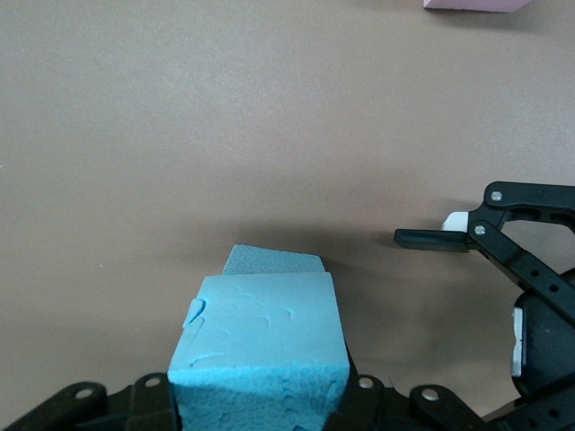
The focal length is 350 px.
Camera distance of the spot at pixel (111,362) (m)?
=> 0.249
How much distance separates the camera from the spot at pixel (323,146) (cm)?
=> 22.9
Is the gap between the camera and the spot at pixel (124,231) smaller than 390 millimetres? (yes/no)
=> Yes.
